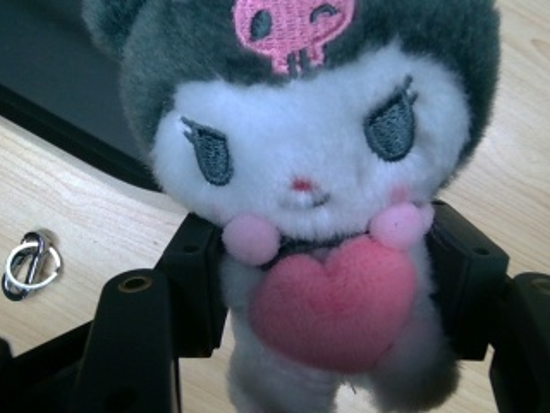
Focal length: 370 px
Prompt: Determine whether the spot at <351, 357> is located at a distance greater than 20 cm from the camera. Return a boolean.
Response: False

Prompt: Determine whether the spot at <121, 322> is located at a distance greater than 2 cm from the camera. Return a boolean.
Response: True

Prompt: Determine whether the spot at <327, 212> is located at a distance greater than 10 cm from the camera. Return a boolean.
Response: False

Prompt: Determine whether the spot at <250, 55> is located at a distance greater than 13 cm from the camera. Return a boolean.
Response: False

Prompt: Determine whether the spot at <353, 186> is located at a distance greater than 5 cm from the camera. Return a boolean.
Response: True

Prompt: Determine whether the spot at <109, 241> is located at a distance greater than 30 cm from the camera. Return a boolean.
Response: False

